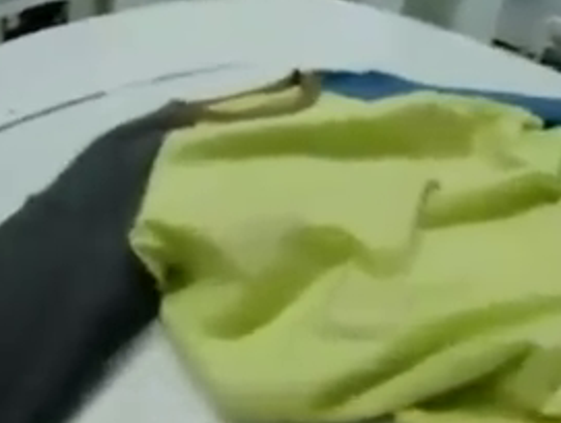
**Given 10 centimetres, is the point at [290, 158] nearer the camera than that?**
No.

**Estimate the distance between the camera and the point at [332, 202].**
22.8 centimetres.

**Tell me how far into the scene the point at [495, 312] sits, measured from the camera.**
13.1 centimetres.

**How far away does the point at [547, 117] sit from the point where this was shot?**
34.0 centimetres.

